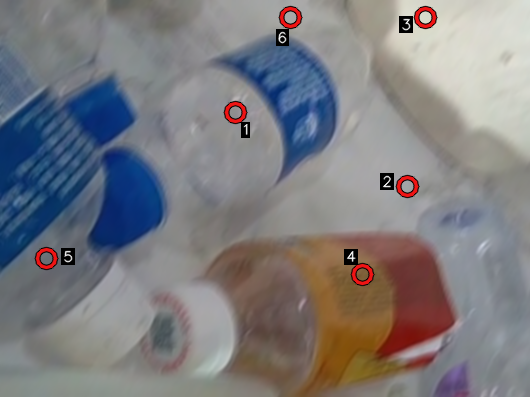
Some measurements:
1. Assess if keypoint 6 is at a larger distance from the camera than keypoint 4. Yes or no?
yes
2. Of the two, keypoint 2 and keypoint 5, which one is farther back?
keypoint 2
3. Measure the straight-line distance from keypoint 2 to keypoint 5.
286 millimeters
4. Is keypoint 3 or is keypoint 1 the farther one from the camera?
keypoint 3
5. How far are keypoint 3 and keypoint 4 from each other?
213 millimeters
